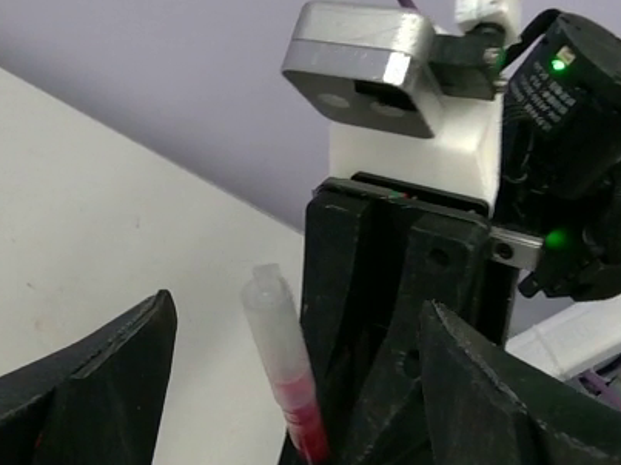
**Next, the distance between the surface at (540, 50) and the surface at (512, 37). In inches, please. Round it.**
around 3 inches

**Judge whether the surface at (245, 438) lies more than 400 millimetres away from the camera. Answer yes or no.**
yes

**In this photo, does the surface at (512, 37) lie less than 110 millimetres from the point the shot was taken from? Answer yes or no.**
no

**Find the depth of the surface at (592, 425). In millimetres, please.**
around 73 millimetres

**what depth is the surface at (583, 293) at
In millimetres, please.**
around 301 millimetres

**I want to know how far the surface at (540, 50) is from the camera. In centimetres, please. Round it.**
around 23 centimetres

